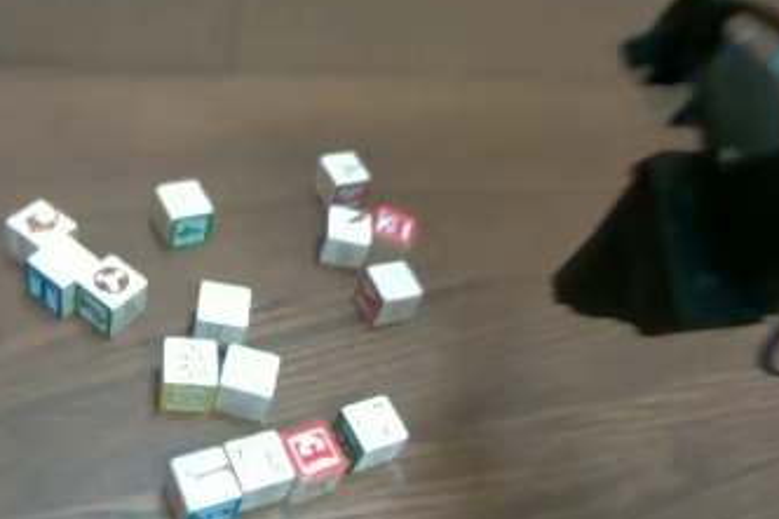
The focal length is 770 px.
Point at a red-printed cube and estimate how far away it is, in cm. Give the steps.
Pixel: (313, 447)
Edge pixels: (311, 423), (322, 493)
Apparent size = √((322 − 311)² + (493 − 423)²) = 71 px
Actual size ≈ 3.8 cm
Depth = focal length × actual size / apparent size = 770 × 3.8 / 71 = 41.2 cm
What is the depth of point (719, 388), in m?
0.57
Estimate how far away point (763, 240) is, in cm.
26.7
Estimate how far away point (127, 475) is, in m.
0.41
